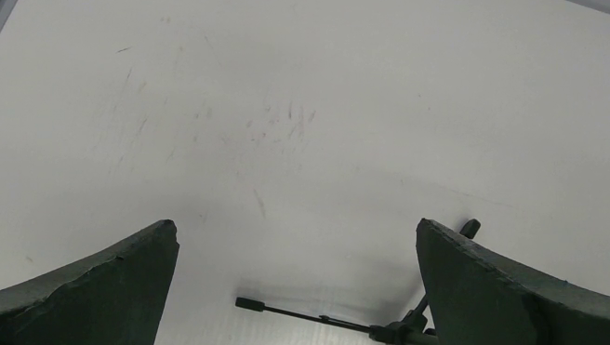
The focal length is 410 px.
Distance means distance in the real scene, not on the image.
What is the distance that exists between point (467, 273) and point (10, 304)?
101 mm

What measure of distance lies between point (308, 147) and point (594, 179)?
28.0 centimetres

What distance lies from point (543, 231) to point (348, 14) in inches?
10.86

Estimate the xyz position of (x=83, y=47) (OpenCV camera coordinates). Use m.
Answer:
(-0.198, -0.111, 0.358)

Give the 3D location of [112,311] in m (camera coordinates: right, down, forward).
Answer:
(-0.046, 0.033, 0.095)

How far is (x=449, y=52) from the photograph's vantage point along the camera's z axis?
407 millimetres

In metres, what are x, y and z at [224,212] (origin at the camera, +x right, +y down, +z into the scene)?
(-0.066, 0.033, 0.332)

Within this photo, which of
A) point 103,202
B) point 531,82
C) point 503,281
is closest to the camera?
point 503,281

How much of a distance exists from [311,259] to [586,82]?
34.4cm

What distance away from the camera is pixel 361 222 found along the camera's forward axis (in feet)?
1.130

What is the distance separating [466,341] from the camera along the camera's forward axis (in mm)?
105

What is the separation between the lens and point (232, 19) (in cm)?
38.5

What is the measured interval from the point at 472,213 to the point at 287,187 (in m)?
0.167

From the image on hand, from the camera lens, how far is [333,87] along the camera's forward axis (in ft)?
1.241

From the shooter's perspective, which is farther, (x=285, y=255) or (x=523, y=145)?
(x=523, y=145)

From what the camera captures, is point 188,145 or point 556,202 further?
point 556,202

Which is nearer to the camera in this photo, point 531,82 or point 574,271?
point 574,271

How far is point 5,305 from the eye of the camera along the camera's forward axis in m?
0.069

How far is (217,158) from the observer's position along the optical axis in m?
0.344

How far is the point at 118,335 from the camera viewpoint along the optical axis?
9.8cm

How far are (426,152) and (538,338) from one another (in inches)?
12.18

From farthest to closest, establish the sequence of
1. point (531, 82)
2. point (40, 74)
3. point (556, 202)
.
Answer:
point (531, 82)
point (556, 202)
point (40, 74)

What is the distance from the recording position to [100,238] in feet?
1.027
